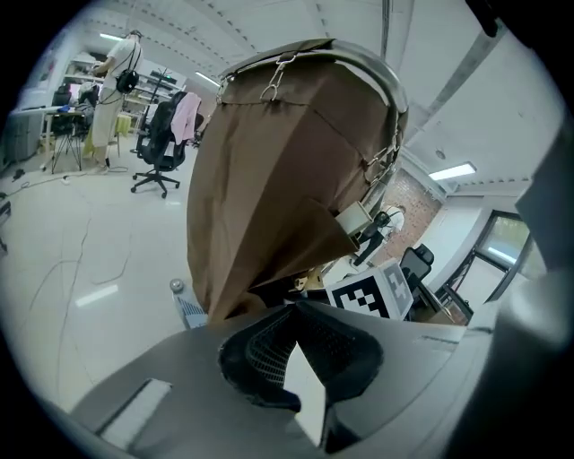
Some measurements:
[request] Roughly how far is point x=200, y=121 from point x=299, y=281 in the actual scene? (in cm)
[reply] 176.7 cm.
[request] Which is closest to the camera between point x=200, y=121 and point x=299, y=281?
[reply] Point x=299, y=281.
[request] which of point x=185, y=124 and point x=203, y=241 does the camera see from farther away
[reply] Point x=185, y=124.
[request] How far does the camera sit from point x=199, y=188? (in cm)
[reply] 29.8 cm.
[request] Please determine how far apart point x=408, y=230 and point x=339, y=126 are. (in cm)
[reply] 385.1 cm.
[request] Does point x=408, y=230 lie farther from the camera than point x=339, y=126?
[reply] Yes.
